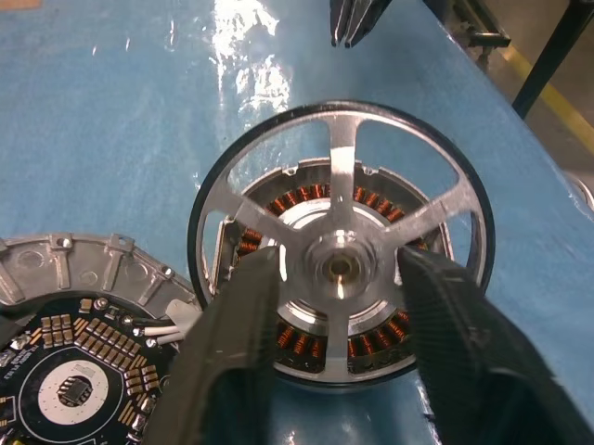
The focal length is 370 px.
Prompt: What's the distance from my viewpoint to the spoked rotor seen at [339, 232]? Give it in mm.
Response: 99 mm

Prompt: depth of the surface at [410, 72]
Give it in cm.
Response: 25.9 cm

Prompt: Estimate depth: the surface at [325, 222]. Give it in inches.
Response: 3.9 in

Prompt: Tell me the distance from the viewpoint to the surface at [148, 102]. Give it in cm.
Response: 24.1 cm

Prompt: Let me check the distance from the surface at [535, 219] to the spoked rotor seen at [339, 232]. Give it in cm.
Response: 13.8 cm

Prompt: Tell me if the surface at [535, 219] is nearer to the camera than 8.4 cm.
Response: No

